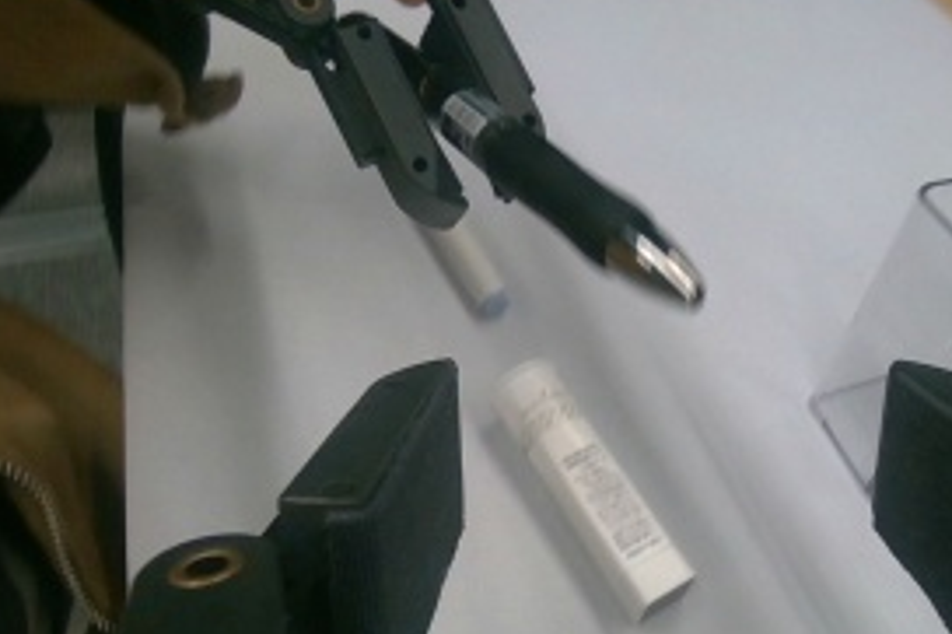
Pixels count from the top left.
[INFO] max dimension of the white tube at (596, 488): 8.9cm
[INFO] width across the white tube at (596, 488): 2.2cm
[INFO] lens-to-white tube at (596, 488) distance: 23.4cm
